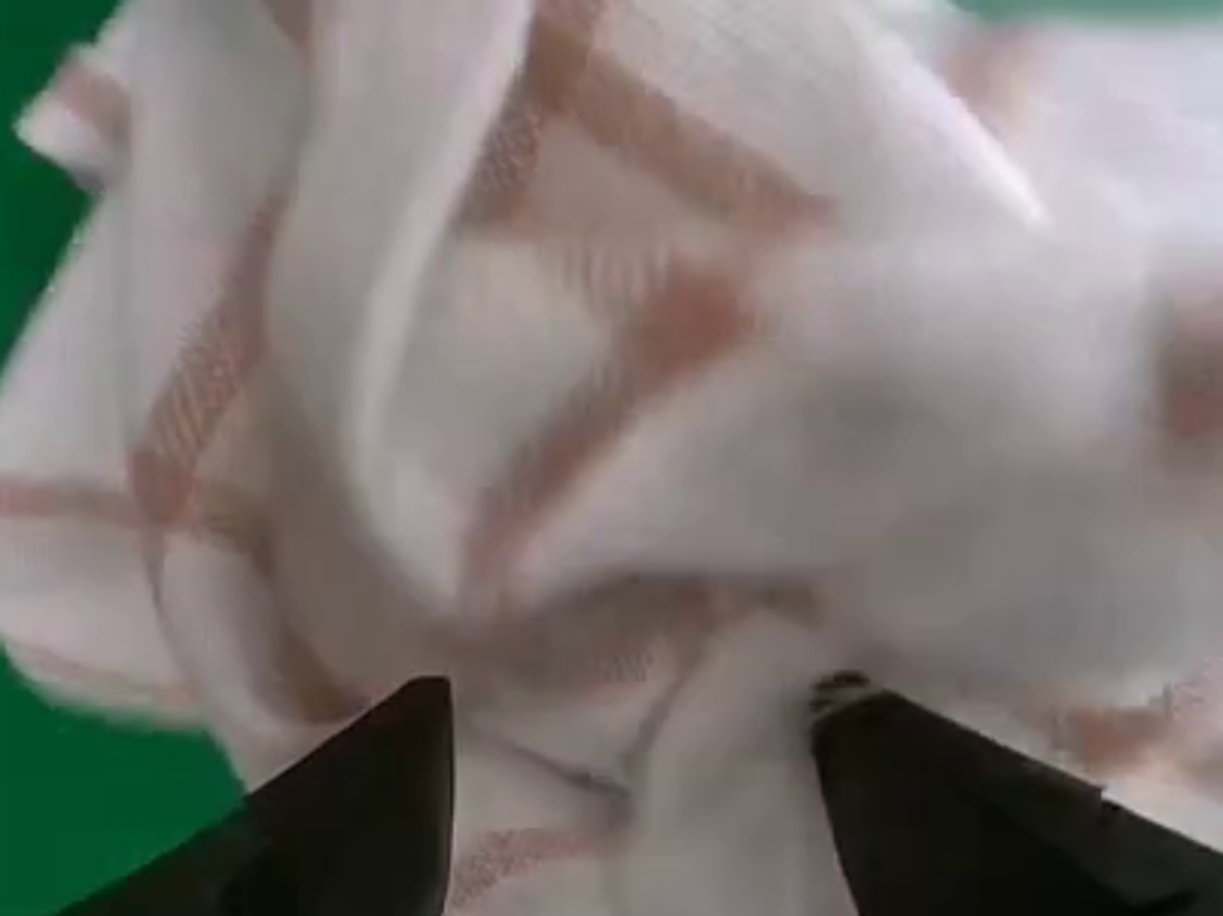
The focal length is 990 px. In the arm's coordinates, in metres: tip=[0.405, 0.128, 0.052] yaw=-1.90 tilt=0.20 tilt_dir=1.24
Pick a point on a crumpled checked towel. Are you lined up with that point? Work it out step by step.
Crumpled checked towel: at (570, 579)
Going straight down, the gripper lands at: (655, 703)
Offset right in the picture ≈ -0.009 m
Offset up in the picture ≈ 0.015 m
Picture right, in the arm's axes = (cos(yaw), sin(yaw)) = (cos(-1.90), sin(-1.90)) = (-0.323, -0.946)
Picture up, in the arm's axes = (-sin(yaw), cos(yaw)) = (0.946, -0.323)
Move = offset right × picture right + offset up × picture up = -0.009 × (-0.323, -0.946) + 0.015 × (0.946, -0.323) = (0.017, 0.004) m
Target = tip + move = (0.405, 0.128) + (0.017, 0.004) = (0.422, 0.132) m
Distance to move = √(0.017² + 0.004²) = 0.017 m
Lined up (within 0.02 m)? 0.017 < 0.02, so yes
